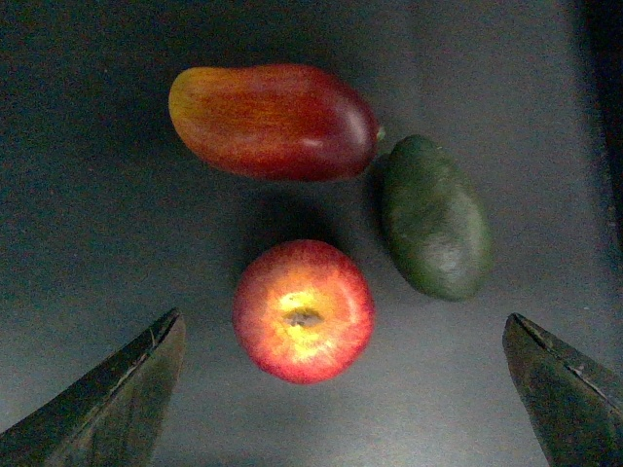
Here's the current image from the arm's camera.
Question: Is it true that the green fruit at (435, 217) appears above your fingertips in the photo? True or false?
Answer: true

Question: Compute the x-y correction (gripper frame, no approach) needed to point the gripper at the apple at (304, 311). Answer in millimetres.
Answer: left by 12 mm; down by 53 mm

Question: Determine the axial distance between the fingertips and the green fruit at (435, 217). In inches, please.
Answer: about 4.0 in

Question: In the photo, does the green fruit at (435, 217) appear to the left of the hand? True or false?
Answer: false

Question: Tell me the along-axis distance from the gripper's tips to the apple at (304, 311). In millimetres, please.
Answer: about 66 mm

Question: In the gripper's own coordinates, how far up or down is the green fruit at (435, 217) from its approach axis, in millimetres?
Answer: down by 21 mm

